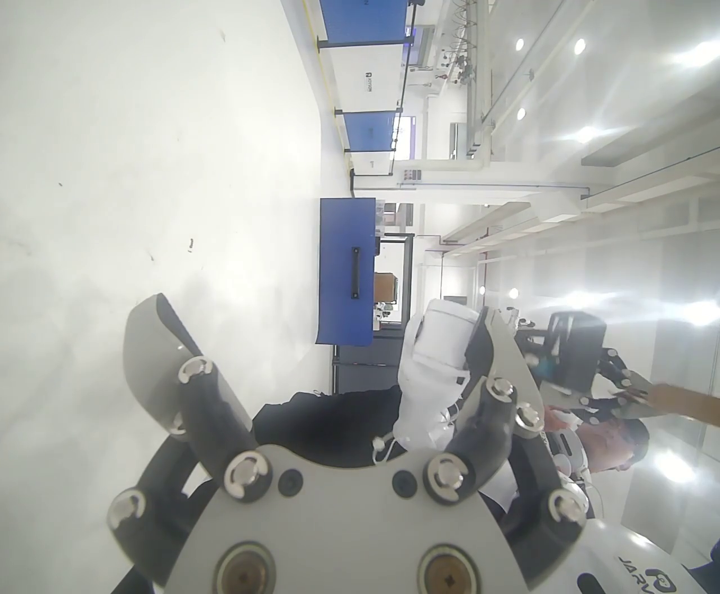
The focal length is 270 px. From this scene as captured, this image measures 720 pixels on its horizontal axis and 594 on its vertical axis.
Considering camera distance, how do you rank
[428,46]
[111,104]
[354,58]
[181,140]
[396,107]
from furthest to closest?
[428,46]
[396,107]
[354,58]
[181,140]
[111,104]

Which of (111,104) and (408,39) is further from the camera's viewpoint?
(408,39)

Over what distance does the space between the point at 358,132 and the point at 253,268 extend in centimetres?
539.5

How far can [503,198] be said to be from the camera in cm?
580.6

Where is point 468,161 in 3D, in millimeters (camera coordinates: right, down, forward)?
(2530, -2904, 5655)

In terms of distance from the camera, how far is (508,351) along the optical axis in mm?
99

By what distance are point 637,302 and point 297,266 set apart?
646.4 cm

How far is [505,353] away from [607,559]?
0.46 metres

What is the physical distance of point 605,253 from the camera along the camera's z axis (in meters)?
4.95

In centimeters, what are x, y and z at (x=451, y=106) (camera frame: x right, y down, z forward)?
(226.3, -423.8, 579.7)

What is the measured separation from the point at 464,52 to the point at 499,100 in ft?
4.04

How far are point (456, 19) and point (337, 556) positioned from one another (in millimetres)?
7278

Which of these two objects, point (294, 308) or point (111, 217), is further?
point (294, 308)

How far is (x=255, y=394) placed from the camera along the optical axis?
34.8cm

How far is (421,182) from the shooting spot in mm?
5905

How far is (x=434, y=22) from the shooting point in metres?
4.52

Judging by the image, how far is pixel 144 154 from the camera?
169 millimetres

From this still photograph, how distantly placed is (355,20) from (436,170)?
3545mm

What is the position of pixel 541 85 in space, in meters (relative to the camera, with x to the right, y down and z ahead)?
(3.547, -3.913, 4.630)

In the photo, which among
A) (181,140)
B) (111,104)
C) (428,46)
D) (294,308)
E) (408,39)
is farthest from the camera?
(428,46)

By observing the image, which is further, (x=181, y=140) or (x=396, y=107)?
(x=396, y=107)

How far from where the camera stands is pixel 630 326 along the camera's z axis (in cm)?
449.4

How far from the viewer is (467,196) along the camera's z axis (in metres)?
5.91
